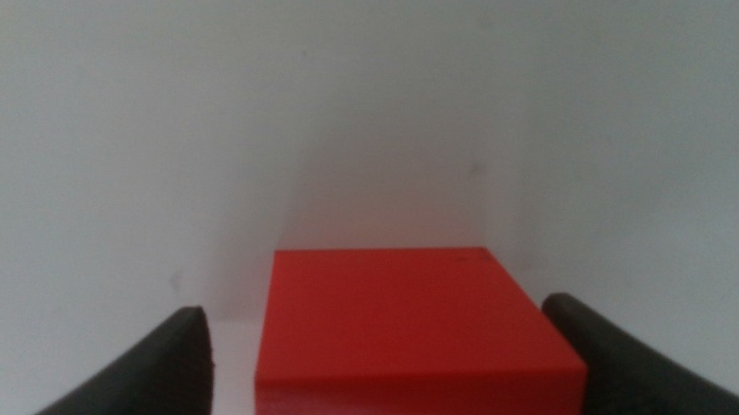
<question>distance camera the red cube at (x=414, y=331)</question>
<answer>0.097 m</answer>
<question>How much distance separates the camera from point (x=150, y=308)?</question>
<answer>0.135 m</answer>
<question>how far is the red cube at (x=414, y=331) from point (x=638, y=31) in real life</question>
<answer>0.091 m</answer>
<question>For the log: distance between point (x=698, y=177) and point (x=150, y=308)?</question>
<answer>0.141 m</answer>
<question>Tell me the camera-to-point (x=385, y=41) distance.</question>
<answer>0.125 m</answer>
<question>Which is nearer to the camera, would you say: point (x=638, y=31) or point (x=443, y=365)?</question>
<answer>point (x=443, y=365)</answer>
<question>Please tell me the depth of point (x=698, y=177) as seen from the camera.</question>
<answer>0.141 m</answer>
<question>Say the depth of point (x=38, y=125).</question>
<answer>0.122 m</answer>
